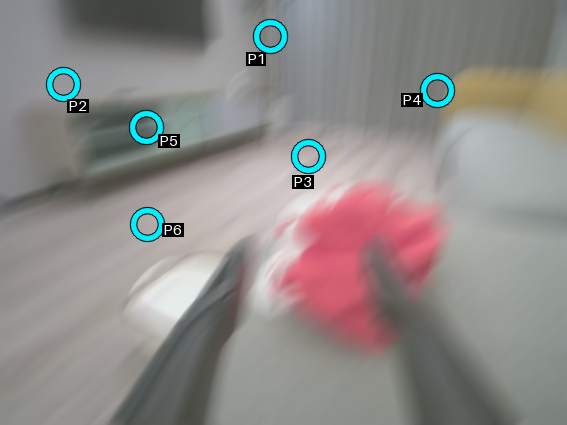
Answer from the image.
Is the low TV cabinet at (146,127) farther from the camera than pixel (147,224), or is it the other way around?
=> the low TV cabinet at (146,127)
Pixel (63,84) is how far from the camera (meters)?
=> 1.76 meters
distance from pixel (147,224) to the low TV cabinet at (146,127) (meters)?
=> 0.89 meters
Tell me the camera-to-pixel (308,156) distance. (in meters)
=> 2.53 meters
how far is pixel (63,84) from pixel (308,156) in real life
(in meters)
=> 1.71 meters
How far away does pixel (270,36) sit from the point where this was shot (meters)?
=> 3.23 meters
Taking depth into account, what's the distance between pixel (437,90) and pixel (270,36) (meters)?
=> 2.02 meters
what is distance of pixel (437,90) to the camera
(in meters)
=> 3.32 meters
